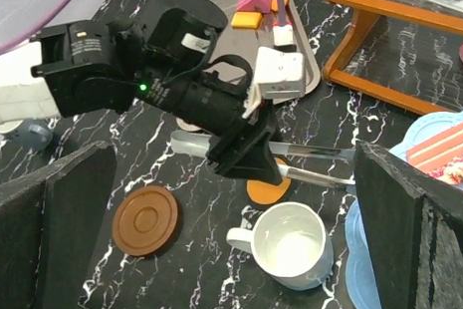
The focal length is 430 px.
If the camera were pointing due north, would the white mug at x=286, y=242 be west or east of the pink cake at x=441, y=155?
west
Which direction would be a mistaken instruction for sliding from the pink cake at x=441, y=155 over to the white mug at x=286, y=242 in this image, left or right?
right
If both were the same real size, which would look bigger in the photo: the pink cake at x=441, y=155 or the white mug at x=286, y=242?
the pink cake
